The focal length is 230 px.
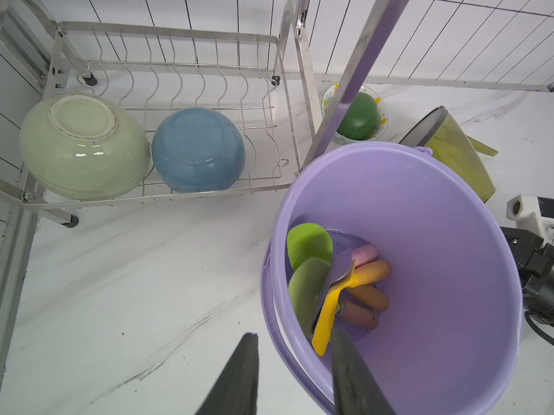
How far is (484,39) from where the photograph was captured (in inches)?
18.08

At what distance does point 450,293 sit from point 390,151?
15.6cm

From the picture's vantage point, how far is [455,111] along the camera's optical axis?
493 millimetres

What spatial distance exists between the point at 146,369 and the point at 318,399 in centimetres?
23.0

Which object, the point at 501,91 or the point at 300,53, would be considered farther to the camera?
the point at 501,91

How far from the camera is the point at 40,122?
0.223 metres

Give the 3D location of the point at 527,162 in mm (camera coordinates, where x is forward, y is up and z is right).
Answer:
(481, 92, 541)

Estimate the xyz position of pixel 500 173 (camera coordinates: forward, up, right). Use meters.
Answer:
(0.457, 0.065, 0.457)

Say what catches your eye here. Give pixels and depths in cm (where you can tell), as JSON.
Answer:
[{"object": "purple scoop", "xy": [338, 273]}, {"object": "yellow scoop", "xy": [325, 323]}, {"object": "pale-green bowl", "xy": [82, 144], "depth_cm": 22.9}, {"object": "bucket", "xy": [446, 269], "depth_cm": 24.3}]

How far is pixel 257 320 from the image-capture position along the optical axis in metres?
0.309

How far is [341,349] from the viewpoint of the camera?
7.0 cm

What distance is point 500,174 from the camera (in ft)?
1.498

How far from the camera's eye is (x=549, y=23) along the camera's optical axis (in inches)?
17.21

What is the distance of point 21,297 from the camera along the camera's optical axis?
0.932 feet

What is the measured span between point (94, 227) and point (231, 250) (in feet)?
0.595

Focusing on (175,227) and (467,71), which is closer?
(175,227)

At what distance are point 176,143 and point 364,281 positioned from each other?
0.271 metres
